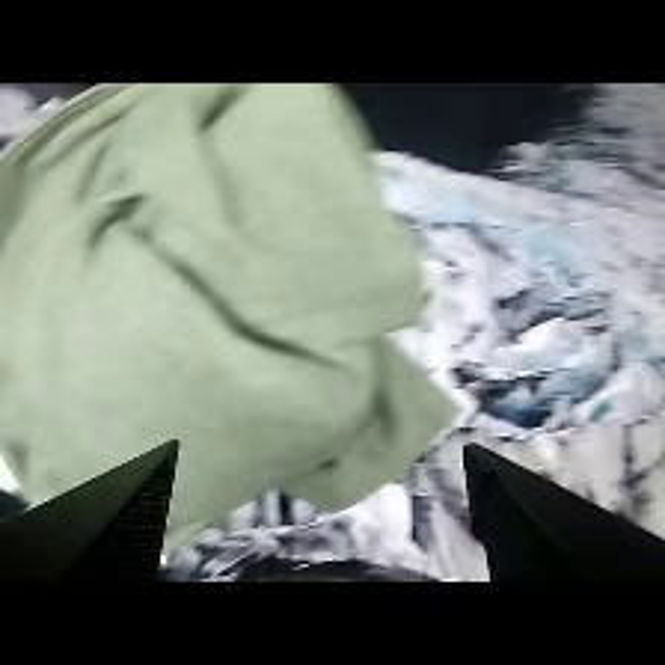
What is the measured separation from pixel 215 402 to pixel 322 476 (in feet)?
0.233

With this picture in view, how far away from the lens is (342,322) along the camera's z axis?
0.401 meters

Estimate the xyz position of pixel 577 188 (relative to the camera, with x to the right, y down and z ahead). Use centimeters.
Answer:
(16.0, -9.4, 42.7)

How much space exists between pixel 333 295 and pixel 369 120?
0.107 meters

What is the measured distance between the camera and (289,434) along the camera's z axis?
386 mm

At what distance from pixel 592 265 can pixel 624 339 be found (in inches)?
1.88

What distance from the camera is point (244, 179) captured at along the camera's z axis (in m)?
0.402

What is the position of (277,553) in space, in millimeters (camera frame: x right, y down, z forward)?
(-18, 112, 381)

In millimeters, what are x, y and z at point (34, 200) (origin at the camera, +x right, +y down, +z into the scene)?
(-153, -80, 393)

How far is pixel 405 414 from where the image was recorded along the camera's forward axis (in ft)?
1.305

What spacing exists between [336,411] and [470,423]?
77 mm

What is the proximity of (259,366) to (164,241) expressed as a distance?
0.086m

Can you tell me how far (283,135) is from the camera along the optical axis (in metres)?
0.406

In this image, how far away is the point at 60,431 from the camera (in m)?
0.380

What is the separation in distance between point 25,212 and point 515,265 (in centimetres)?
27.9

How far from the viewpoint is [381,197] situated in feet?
1.351

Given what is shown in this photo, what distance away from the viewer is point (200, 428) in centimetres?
38.3

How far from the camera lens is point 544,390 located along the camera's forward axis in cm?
41.0
